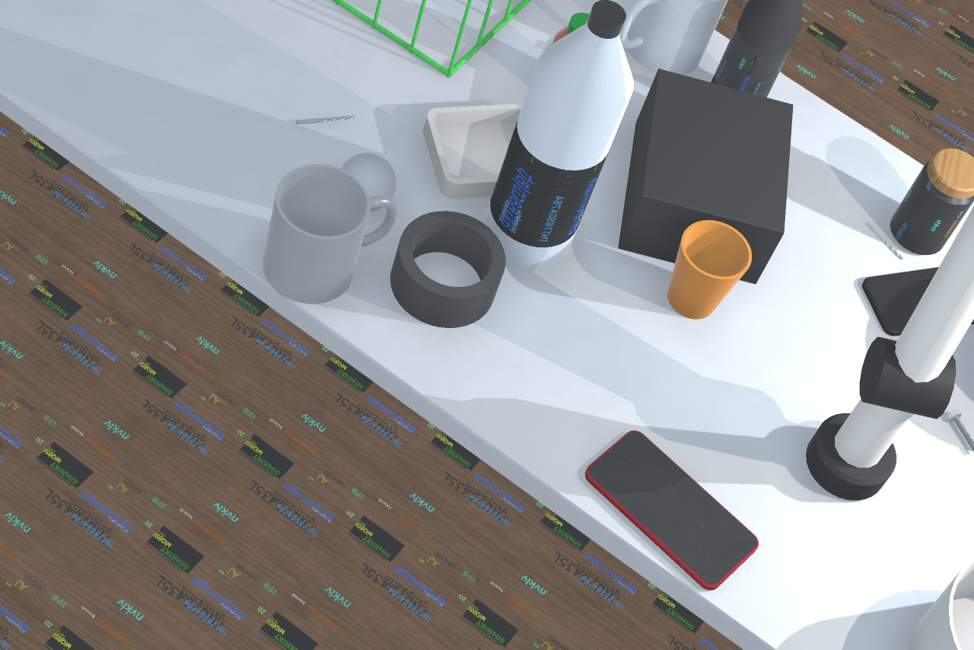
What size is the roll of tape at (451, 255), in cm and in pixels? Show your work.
Physical size ≈ 11.2 cm
Opposite edges: (429, 324), (465, 214)
Size in the image = √((465 - 429)² + (324 - 214)²) = 116 px
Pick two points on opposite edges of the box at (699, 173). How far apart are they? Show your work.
Physical size ≈ 16.3 cm
Opposite edges: (630, 156), (786, 196)
Size in the image = √((786 - 630)² + (196 - 156)²) = 161 px
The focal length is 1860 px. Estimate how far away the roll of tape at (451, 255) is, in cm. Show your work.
Depth = focal length × physical size / size in the image = 1860 × 11.2 / 116 = 179.6 cm
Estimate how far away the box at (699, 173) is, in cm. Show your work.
Depth = focal length × physical size / size in the image = 1860 × 16.3 / 161 = 188.3 cm
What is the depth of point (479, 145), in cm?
187.4
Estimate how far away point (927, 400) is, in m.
1.601
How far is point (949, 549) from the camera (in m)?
1.716
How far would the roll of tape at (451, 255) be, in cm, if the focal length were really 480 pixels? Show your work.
Depth = focal length × physical size / size in the image = 480 × 11.2 / 116 = 46.3 cm
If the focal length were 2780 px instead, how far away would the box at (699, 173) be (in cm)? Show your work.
Depth = focal length × physical size / size in the image = 2780 × 16.3 / 161 = 281.5 cm
